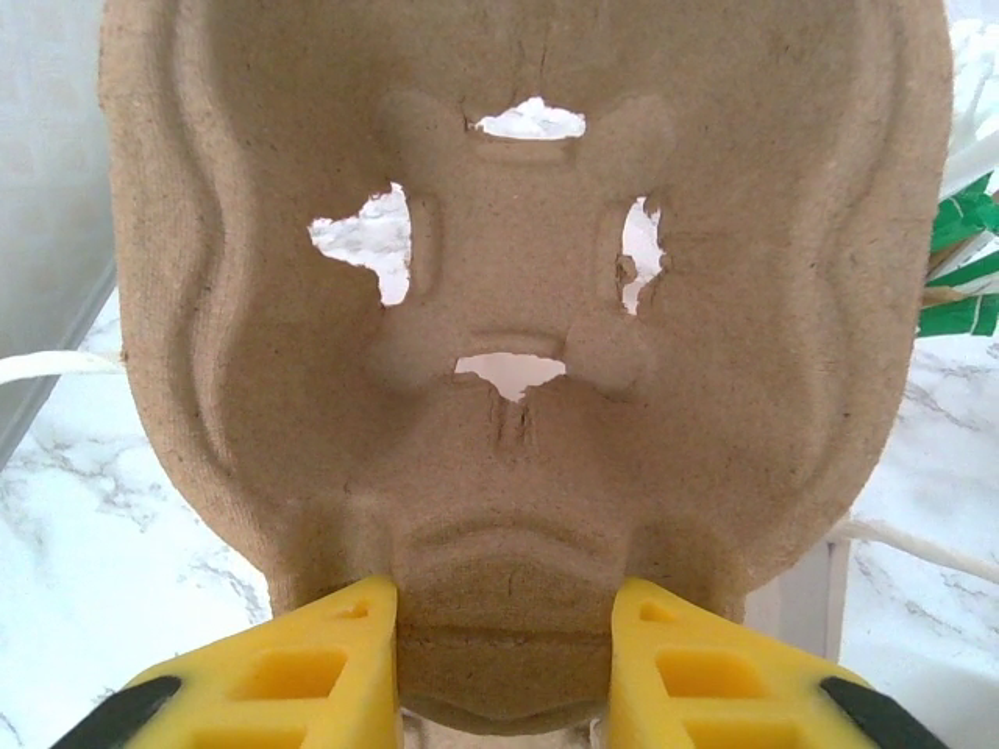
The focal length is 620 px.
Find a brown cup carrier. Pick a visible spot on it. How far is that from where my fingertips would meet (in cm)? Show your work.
Where the fingertips would meet: pixel (502, 613), depth ≈ 9.3 cm
Brown cup carrier: pixel (712, 428), depth ≈ 10.0 cm
Ahead = object depth − fingertip depth = 10.0 − 9.3 = 0.7 cm
Right of the fingertips ≈ 3.4 cm
Down from the fingertips ≈ -2.8 cm
Distance = √(ahead² + right² + down²) = √(0.7² + 3.4² + (-2.8)²) = 4.5 cm
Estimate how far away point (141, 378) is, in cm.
8.4
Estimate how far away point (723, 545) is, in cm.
9.0
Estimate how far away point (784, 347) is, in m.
0.088
